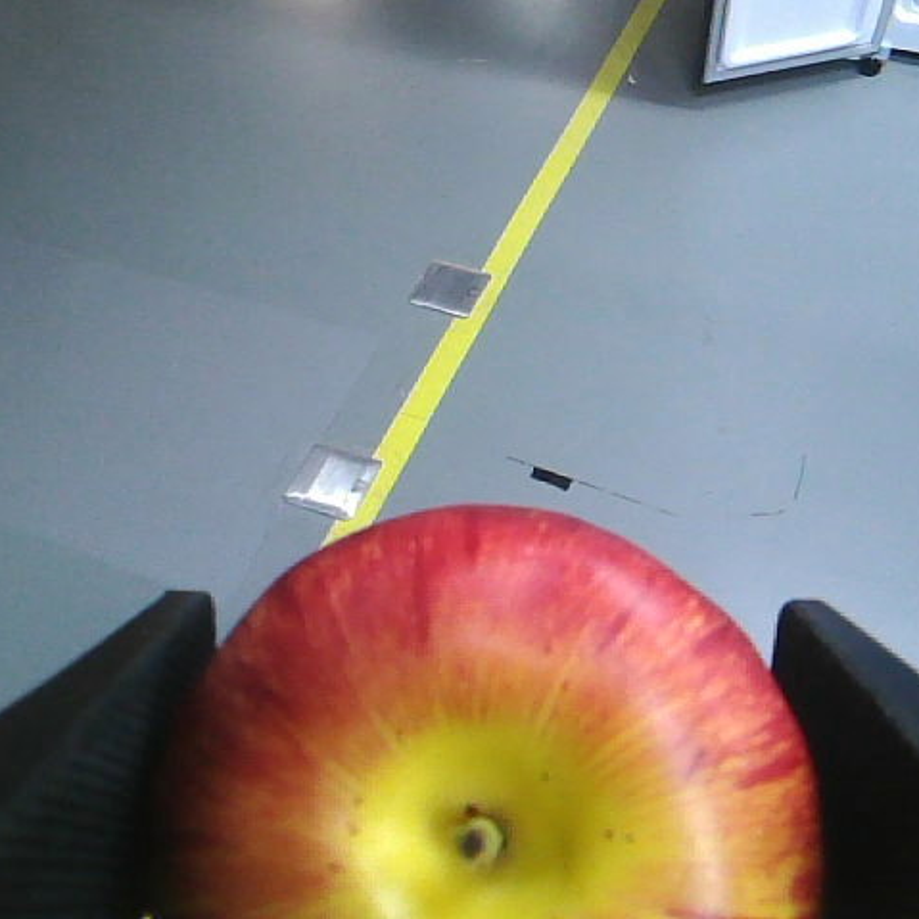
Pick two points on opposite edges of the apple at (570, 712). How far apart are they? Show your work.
True size ≈ 6.8 cm
Opposite edges: (181, 712), (789, 712)
Size in pixels = 789 - 181 = 608 px
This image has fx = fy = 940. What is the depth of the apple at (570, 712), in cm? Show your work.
Depth = focal length · true size / size in pixels = 940 · 6.8 / 608 = 10.5 cm
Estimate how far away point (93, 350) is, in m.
1.64
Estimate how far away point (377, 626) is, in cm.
10.4
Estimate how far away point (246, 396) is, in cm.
155.4
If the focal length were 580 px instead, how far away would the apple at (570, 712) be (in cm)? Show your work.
Depth = focal length · true size / size in pixels = 580 · 6.8 / 608 = 6.5 cm
